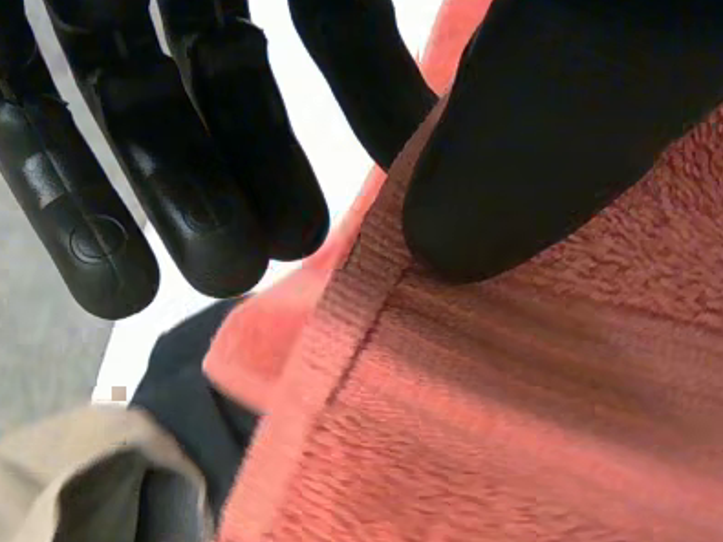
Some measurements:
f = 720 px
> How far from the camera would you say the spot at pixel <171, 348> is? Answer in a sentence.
The camera sees the spot at pixel <171, 348> at a depth of 36.5 cm.
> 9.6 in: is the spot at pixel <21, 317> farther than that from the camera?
yes
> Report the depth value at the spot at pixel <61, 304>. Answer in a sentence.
Relative to the camera, the spot at pixel <61, 304> sits at a depth of 61.4 cm.
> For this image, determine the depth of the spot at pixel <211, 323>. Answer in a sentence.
The spot at pixel <211, 323> appears at a camera distance of 34.8 cm.
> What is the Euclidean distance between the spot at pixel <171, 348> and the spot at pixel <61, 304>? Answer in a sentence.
Going straight from the spot at pixel <171, 348> to the spot at pixel <61, 304> covers 29.9 cm.
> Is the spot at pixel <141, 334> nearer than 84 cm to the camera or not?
yes
